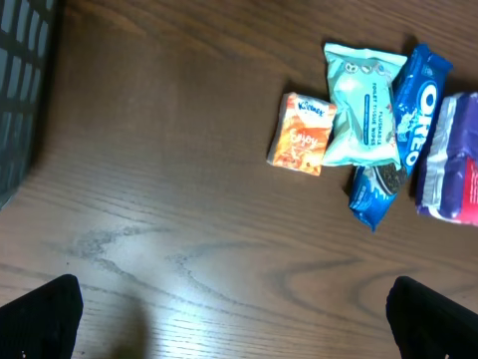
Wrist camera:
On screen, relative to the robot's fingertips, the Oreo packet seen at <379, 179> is higher.
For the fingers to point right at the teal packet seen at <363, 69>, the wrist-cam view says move up.
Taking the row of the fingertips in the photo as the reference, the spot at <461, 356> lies below it.
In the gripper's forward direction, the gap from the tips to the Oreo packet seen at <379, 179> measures 23.0 cm.
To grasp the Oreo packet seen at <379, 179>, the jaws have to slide right.
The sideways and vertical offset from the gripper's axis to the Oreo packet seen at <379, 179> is 15.3 cm right and 7.5 cm down.
